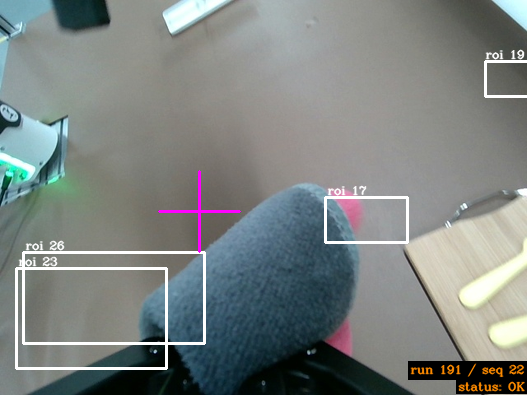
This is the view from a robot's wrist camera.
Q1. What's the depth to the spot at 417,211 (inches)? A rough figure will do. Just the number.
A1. 18

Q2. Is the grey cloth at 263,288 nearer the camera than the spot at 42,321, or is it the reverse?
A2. grey cloth at 263,288

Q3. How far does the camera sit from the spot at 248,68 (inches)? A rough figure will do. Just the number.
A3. 27

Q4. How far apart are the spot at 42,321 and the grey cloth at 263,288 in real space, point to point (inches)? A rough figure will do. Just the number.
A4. 26

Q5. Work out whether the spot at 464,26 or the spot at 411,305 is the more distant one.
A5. spot at 464,26

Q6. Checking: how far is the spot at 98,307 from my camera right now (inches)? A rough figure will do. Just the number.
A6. 22

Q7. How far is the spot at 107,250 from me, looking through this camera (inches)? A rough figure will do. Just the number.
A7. 24

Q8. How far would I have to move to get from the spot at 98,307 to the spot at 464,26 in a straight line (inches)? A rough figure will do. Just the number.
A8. 32

